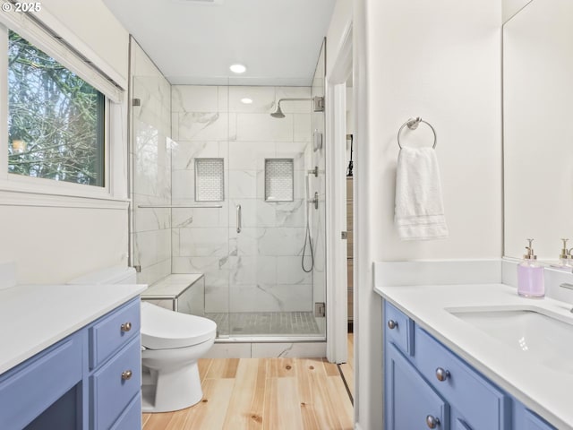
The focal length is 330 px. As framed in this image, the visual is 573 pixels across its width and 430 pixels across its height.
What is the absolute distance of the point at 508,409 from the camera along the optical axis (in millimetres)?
627

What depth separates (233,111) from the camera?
2.90m

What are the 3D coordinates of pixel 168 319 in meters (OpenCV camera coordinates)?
(-0.74, 0.65, 2.04)

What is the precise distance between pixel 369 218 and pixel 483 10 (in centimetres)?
107

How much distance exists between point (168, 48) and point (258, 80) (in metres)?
0.78

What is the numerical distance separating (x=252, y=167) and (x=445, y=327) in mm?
2283

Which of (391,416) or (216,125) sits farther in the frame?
(216,125)

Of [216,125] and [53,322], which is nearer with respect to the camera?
[53,322]

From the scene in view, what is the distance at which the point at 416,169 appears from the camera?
4.42 feet

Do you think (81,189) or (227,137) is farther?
(227,137)

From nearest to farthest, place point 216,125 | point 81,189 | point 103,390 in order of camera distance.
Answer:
point 103,390
point 81,189
point 216,125

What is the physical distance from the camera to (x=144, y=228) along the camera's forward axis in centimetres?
269

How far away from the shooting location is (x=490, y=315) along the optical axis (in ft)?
3.58

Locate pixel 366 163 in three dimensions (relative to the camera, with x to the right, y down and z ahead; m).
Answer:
(0.35, -0.22, 1.41)

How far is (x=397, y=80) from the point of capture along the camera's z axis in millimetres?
1430

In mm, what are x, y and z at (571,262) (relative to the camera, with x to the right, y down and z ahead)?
(984, 162, 1123)

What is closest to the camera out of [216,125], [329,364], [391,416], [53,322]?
[53,322]

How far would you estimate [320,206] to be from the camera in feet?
8.77

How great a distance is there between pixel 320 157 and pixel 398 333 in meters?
1.72

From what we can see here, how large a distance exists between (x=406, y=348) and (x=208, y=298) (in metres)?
2.07

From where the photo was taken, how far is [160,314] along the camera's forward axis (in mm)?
2096

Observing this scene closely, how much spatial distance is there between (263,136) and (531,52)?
1.98 m

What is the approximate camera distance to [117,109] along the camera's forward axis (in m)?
2.42
